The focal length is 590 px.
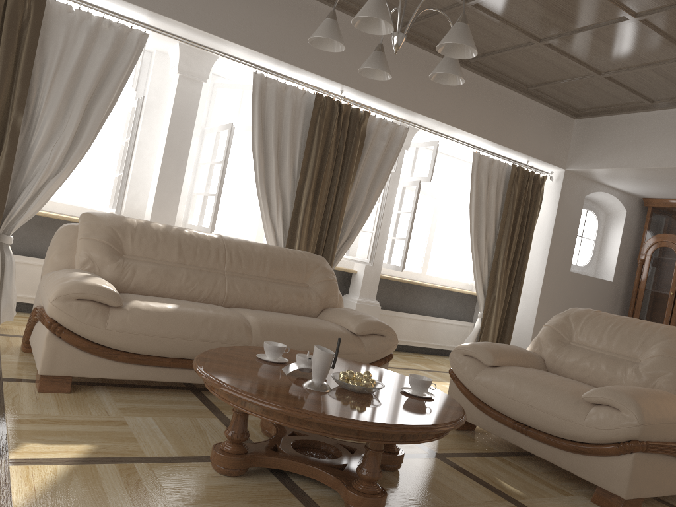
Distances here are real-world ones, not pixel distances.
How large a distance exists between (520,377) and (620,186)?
13.8 feet

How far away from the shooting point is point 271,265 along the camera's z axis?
4008mm

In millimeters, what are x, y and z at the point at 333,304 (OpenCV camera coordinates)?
(-31, 363, 4207)

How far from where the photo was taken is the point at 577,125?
628 cm

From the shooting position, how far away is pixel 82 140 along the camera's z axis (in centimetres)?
402

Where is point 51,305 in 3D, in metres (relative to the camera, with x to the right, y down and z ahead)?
(-1.35, 0.25, 2.76)

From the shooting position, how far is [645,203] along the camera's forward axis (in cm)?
696

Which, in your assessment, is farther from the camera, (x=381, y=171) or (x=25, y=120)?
(x=381, y=171)

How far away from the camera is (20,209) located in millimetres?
3857

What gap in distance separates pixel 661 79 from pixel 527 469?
3614 millimetres

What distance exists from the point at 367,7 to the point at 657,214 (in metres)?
5.94

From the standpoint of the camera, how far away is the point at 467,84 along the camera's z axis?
549 centimetres

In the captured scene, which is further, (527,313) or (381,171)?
(527,313)

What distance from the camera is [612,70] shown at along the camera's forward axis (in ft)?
16.3

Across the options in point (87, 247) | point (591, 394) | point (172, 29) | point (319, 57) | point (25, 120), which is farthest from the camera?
point (319, 57)

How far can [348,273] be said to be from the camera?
6100 mm

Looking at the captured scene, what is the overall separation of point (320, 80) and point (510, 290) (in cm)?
304

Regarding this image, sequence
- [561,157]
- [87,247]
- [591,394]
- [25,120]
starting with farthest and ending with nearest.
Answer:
[561,157], [25,120], [87,247], [591,394]

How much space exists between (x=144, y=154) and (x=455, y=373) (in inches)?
123

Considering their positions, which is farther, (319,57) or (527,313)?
(527,313)

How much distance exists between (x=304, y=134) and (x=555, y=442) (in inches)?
120

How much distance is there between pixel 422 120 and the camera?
17.9ft

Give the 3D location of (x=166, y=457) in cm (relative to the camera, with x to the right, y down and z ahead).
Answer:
(-68, 81, 232)
